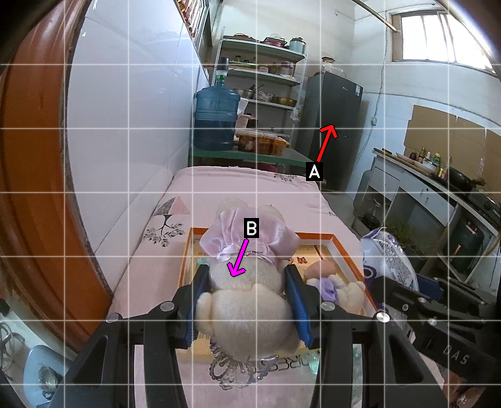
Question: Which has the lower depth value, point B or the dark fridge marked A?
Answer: It looks like point B is nearer.

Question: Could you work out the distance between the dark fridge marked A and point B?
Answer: It's about 232.8 cm.

